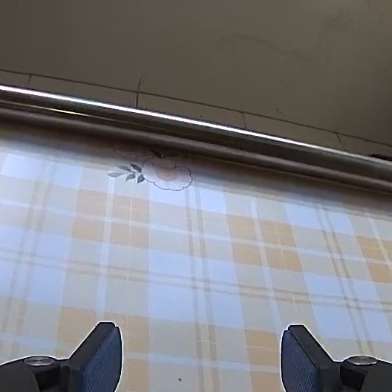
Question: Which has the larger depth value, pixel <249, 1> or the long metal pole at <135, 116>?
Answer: pixel <249, 1>

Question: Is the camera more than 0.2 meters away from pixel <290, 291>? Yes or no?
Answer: yes

